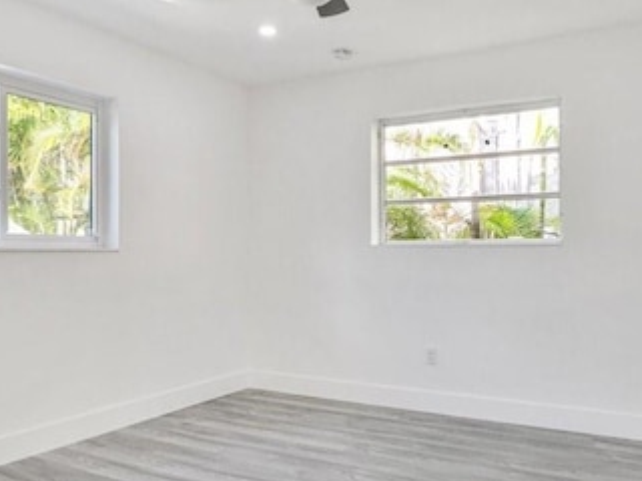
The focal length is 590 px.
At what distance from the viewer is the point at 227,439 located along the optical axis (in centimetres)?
358

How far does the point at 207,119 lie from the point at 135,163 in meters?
0.84

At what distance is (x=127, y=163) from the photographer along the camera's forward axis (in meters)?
4.09

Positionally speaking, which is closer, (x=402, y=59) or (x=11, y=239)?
(x=11, y=239)

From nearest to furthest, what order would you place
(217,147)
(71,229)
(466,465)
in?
(466,465) < (71,229) < (217,147)

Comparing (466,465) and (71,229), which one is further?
(71,229)

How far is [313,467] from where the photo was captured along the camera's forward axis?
10.1ft

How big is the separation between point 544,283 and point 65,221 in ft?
10.2

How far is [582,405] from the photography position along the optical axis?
366cm

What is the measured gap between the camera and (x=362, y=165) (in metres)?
4.62

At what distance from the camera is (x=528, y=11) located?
3.49 m

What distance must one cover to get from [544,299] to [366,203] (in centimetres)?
150

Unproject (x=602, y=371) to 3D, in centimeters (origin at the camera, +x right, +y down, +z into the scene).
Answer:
(178, 83, 361)

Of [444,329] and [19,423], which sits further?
[444,329]

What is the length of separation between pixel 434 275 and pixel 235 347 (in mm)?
1797

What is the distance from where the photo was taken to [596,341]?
12.0 feet

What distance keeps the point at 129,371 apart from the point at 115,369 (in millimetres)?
122

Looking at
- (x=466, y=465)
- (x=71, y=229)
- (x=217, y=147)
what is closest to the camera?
(x=466, y=465)

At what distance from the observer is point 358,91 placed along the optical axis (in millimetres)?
4657

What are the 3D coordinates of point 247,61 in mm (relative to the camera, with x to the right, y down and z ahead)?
(-523, -1288, 4501)

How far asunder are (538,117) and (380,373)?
2.14m

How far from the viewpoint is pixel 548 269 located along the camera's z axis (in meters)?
3.84

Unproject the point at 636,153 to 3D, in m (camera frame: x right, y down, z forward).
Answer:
(1.93, -0.52, 3.61)
